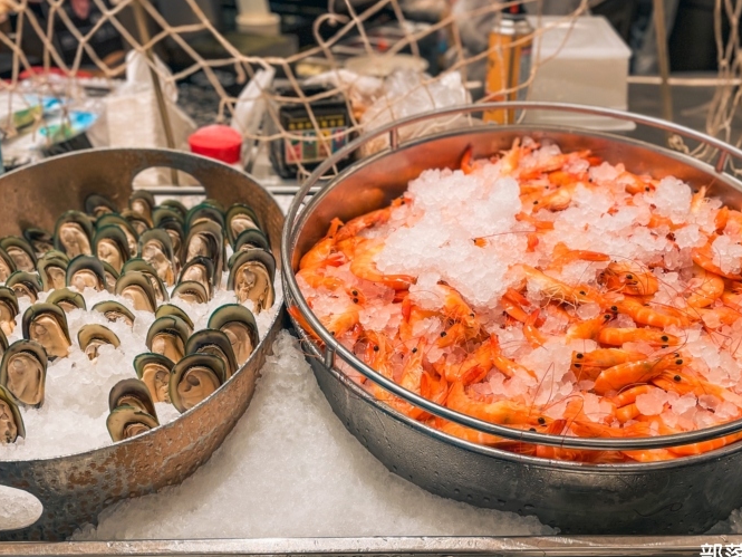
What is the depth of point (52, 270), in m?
0.741
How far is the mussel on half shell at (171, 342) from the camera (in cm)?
64.0
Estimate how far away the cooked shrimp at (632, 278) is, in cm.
65.7
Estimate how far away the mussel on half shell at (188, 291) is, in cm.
70.8
